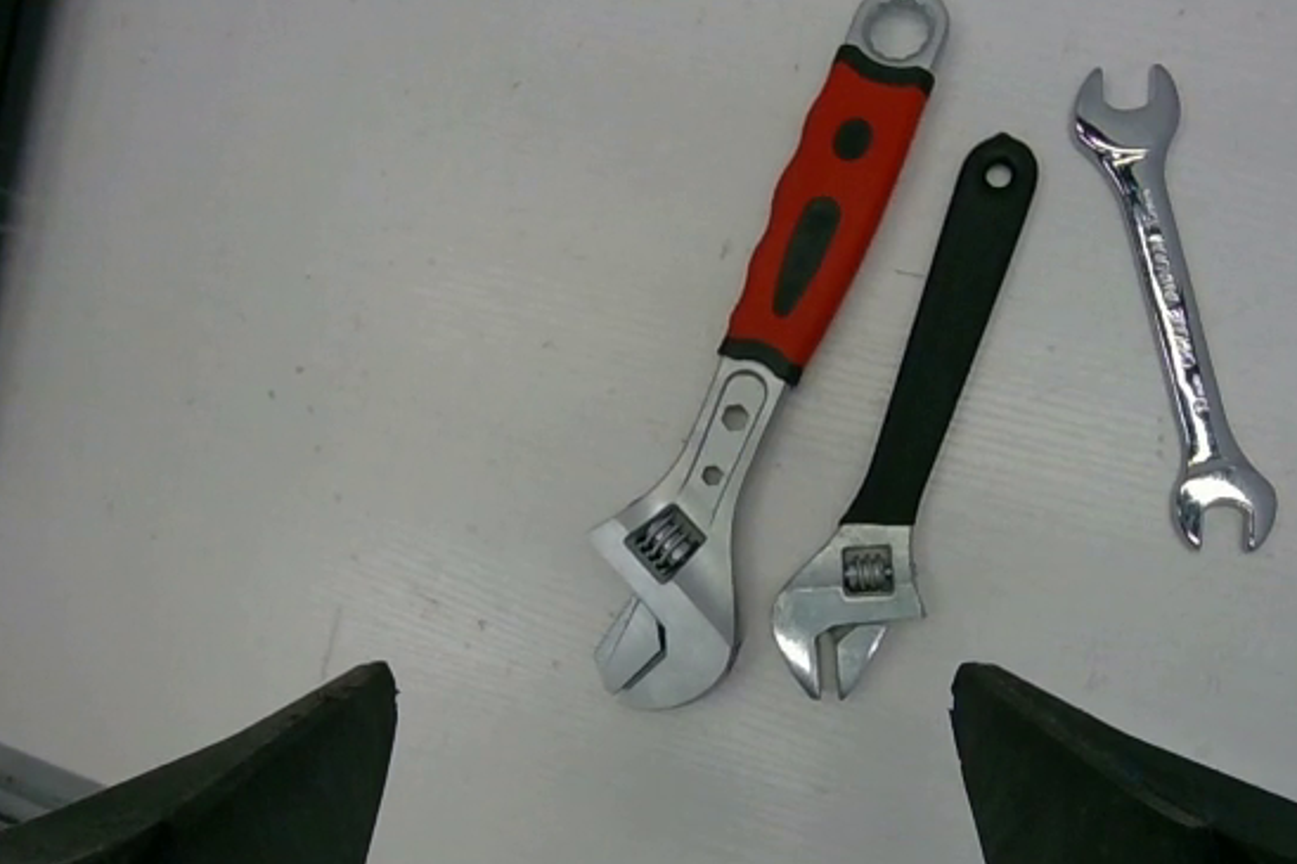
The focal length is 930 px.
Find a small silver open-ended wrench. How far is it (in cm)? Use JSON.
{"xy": [1175, 301], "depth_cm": 28.8}
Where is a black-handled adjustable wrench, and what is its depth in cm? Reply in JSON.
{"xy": [926, 408], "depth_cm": 29.9}
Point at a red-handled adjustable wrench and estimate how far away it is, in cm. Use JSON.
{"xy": [794, 266], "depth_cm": 29.9}
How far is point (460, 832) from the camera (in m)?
0.34
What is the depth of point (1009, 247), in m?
0.29
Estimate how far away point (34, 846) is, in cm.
7.9
